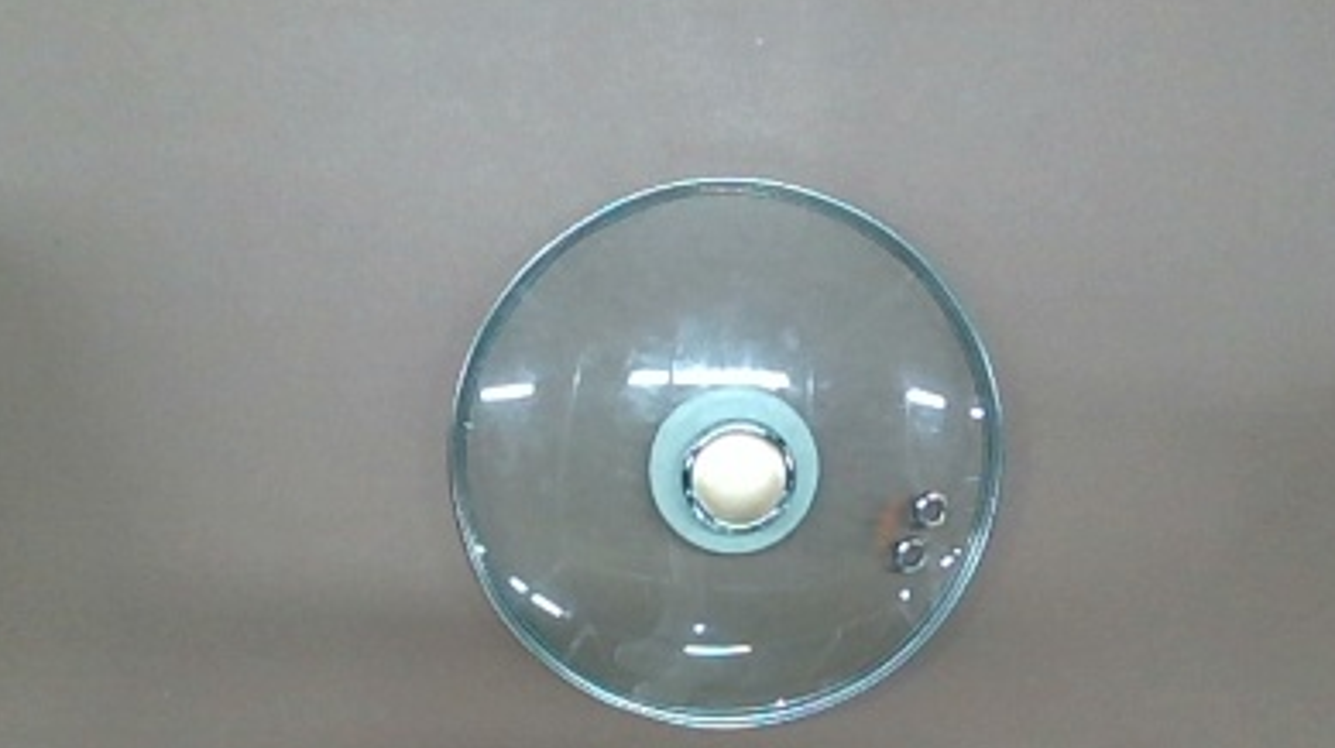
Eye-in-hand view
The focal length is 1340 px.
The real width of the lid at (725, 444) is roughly 24 centimeters.
